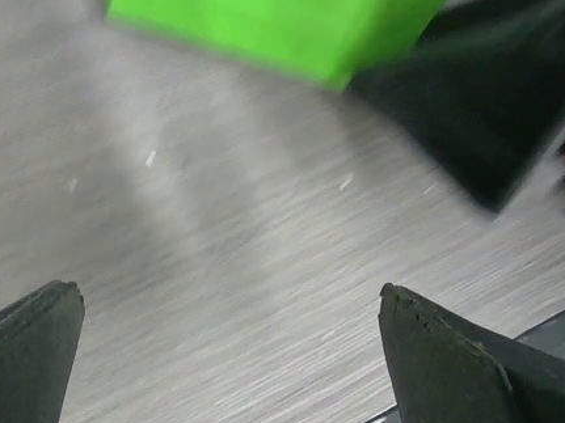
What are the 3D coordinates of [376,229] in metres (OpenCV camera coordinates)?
(0.047, 0.009, 0.265)

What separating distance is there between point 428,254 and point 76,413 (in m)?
0.191

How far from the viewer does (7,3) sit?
0.191 meters

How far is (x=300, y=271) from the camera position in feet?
0.826

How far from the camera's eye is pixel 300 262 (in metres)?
0.251

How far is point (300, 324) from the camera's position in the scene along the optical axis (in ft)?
0.838

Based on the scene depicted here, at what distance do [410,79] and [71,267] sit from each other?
0.155m

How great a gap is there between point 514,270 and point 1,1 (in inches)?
11.33

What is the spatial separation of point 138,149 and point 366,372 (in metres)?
0.164

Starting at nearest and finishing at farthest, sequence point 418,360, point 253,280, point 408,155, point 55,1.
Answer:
point 418,360, point 55,1, point 253,280, point 408,155

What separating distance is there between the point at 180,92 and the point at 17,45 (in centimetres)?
6.6

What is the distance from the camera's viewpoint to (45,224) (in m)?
0.205

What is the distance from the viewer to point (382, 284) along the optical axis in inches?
10.63

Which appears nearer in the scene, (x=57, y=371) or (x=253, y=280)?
(x=57, y=371)

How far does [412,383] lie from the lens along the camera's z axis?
124mm

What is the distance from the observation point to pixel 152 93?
215 millimetres

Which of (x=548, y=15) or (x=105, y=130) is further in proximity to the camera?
(x=105, y=130)

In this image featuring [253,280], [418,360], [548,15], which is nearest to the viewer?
[418,360]

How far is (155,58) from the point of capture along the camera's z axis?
8.43 inches

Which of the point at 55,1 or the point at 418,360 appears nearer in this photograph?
the point at 418,360

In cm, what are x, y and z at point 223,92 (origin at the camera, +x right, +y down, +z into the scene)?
(-2.6, -5.2, 22.7)

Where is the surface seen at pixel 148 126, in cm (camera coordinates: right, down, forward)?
(-5.7, -3.6, 21.6)

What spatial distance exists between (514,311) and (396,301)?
0.203 meters
